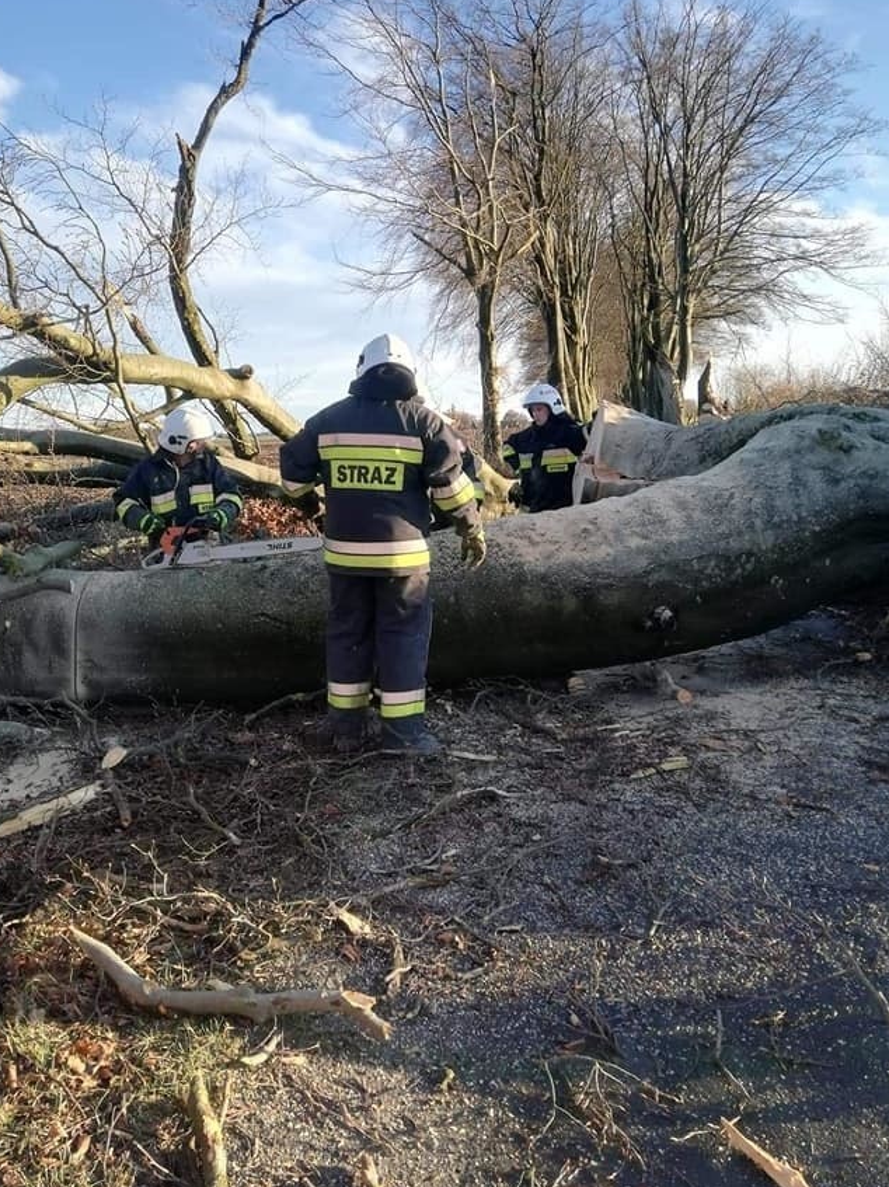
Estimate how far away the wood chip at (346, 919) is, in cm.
265.4
